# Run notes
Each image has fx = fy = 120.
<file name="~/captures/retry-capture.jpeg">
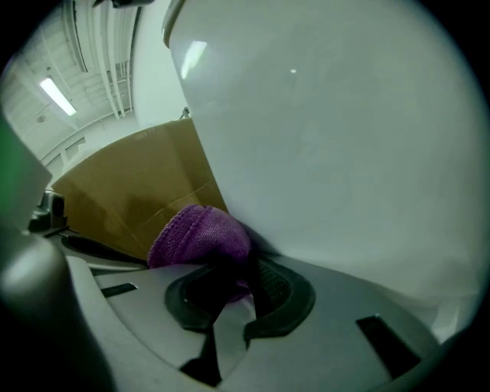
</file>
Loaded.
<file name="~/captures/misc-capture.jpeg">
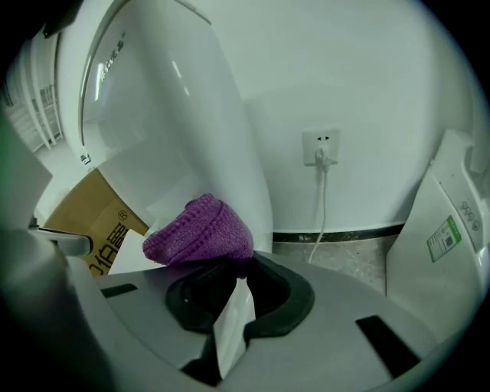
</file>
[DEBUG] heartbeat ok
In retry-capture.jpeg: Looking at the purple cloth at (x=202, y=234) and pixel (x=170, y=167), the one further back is pixel (x=170, y=167).
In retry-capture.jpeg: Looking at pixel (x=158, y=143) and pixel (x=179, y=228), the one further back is pixel (x=158, y=143).
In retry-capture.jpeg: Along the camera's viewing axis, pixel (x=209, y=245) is 84 mm out.
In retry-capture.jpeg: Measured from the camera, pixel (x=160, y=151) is 146 mm away.
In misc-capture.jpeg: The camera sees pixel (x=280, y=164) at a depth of 279 mm.
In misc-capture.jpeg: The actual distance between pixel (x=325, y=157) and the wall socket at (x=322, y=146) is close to 32 mm.
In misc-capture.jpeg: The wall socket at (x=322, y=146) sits 222 mm from the camera.
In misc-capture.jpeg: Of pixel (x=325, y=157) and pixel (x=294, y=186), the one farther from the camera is pixel (x=294, y=186).
